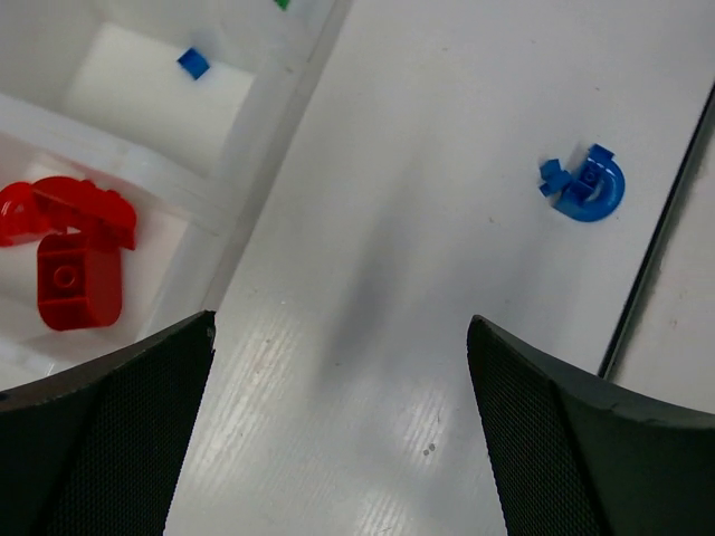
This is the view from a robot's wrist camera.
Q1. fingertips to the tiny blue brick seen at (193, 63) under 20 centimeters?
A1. No.

